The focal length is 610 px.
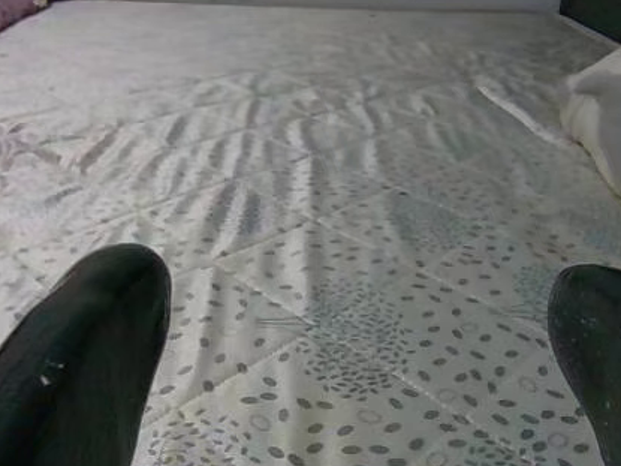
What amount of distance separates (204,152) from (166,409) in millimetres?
345

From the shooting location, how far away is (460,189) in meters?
0.549

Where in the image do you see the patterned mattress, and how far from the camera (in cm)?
[335,259], 43.4 cm

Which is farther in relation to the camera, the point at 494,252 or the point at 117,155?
the point at 117,155

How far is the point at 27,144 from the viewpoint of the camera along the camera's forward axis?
60.9 cm

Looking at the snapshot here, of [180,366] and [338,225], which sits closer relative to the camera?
[180,366]

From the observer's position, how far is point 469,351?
349 millimetres

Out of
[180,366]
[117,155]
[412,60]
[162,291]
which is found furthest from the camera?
[412,60]

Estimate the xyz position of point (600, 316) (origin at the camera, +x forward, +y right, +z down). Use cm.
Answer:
(8.6, 4.2, 1.2)

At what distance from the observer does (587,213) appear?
52.6 centimetres

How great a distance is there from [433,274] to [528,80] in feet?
1.848

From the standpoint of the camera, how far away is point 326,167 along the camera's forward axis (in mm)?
581

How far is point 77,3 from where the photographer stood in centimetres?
127.6

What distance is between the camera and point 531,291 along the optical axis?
1.342ft

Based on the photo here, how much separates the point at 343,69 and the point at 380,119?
207 mm

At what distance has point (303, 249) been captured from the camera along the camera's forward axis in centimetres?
44.5

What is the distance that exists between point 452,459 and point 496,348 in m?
0.092

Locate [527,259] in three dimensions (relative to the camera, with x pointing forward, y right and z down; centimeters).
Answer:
(44.7, 16.0, 2.0)
